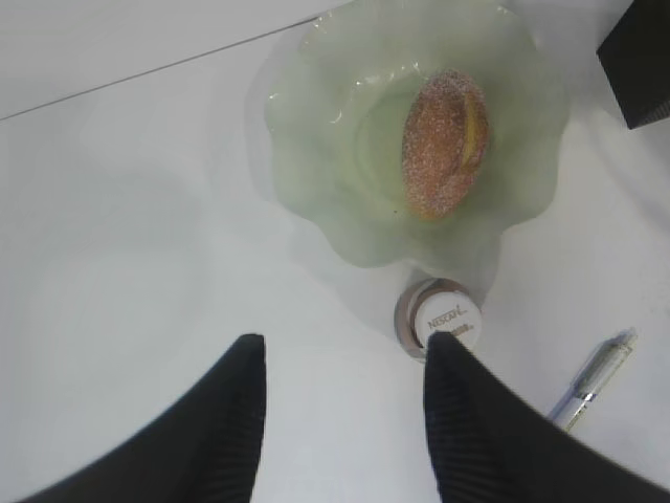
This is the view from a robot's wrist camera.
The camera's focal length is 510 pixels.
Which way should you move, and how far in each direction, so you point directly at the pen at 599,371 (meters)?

right 0.189 m, down 0.157 m

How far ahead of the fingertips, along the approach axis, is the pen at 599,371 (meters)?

approximately 0.218 m

